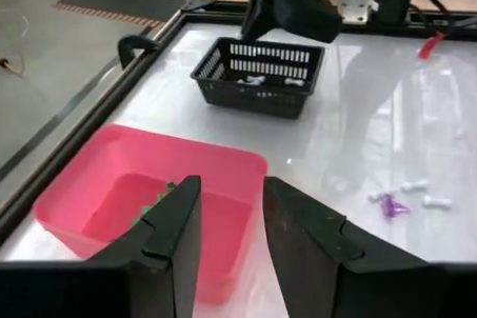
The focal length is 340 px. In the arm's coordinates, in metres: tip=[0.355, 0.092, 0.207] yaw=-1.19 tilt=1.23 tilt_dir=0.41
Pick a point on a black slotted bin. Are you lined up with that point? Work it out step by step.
Black slotted bin: at (235, 60)
Spot straight below the gripper: below the image
Offset right in the image ≈ 0.023 m
Offset up in the image ≈ 0.395 m
Image right, in the arm's axes = (cos(yaw), sin(yaw)) = (cos(-1.19), sin(-1.19)) = (0.372, -0.928)
Image up, in the arm's axes = (-sin(yaw), cos(yaw)) = (0.928, 0.372)
Move = offset right * image right + offset up * image up = 0.023 * (0.372, -0.928) + 0.395 * (0.928, 0.372) = (0.375, 0.126) m
New position = tip + move = (0.355, 0.092) + (0.375, 0.126) = (0.730, 0.218) m
Distance to move = sqrt(0.375^2 + 0.126^2) = 0.396 m
Lined up (within 0.02 m)? 0.396 >= 0.02, so no
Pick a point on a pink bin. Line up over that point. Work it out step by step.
Pink bin: at (120, 170)
Spot straight below the gripper: below the image
Offset right in the image ≈ -0.125 m
Offset up in the image ≈ 0.203 m
Image right, in the arm's axes = (cos(yaw), sin(yaw)) = (cos(-1.19), sin(-1.19)) = (0.372, -0.928)
Image up, in the arm's axes = (-sin(yaw), cos(yaw)) = (0.928, 0.372)
Move = offset right * image right + offset up * image up = -0.125 * (0.372, -0.928) + 0.203 * (0.928, 0.372) = (0.142, 0.192) m
New position = tip + move = (0.355, 0.092) + (0.142, 0.192) = (0.497, 0.284) m
Distance to move = sqrt(0.142^2 + 0.192^2) = 0.239 m
Lined up already (within 0.02 m)? 0.239 >= 0.02, so no
